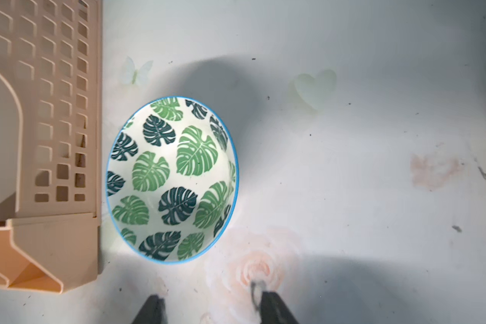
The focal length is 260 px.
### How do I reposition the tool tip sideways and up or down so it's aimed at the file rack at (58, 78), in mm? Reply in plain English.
In the wrist camera view, aligning the jaws with the file rack takes a move of 155 mm left and 37 mm up.

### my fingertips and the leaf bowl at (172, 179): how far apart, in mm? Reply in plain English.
The gap between the jaw tips and the leaf bowl is about 172 mm.

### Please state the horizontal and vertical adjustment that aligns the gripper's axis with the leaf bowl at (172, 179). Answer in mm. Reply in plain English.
To center the leaf bowl at (172, 179) on the tool axis, the gripper moves 36 mm left and 48 mm down.

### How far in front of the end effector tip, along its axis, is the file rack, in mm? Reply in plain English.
The axial distance from the jaws to the file rack is 206 mm.

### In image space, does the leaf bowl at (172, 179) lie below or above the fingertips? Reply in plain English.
In the photo, the leaf bowl at (172, 179) is above the fingertips.

